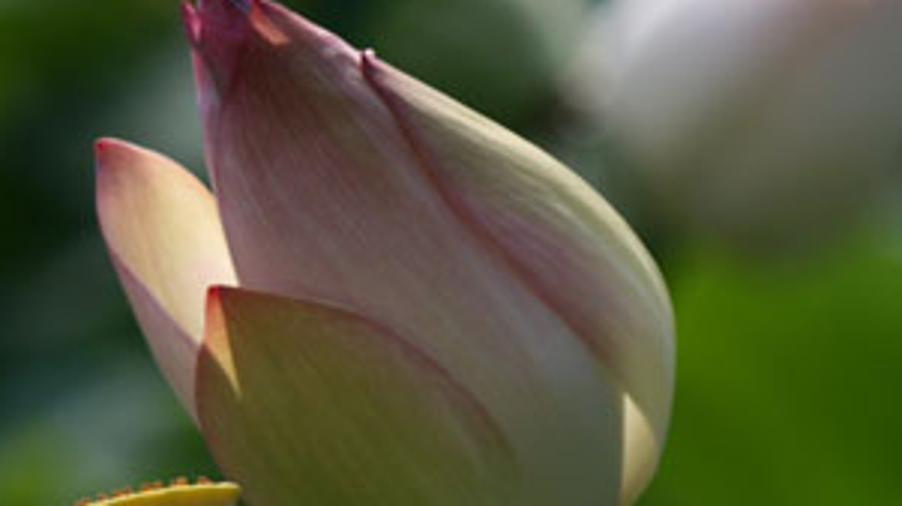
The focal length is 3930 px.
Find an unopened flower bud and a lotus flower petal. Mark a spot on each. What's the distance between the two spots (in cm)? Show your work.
Unopened flower bud: at (391, 312), depth ≈ 69.3 cm
Lotus flower petal: at (400, 247), depth ≈ 68.8 cm
Gap in the image plane ≈ 1.1 cm
Depth gap = 69.3 − 68.8 = 0.5 cm
Straight-line distance = √(gap in the image plane² + depth gap²) = √(1.1² + 0.5²) = 1.2 cm
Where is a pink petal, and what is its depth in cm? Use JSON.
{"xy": [552, 247], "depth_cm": 69.5}
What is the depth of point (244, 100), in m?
0.682
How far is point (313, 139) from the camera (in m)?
0.679
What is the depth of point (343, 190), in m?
0.682
